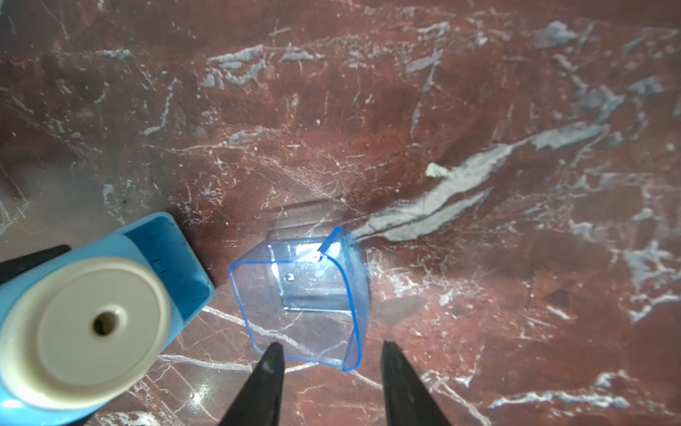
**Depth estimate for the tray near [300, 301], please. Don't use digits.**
fifteen centimetres

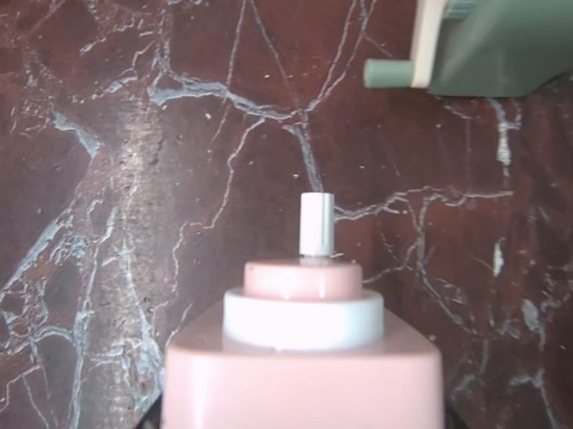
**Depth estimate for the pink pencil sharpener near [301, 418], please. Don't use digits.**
seven centimetres

